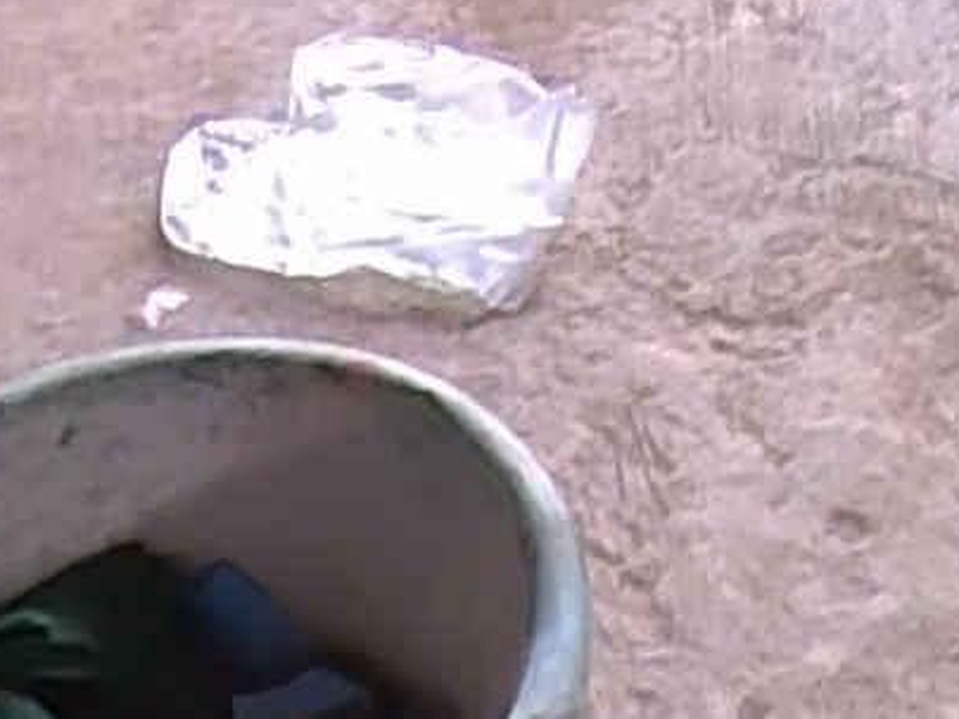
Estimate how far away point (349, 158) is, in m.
0.923
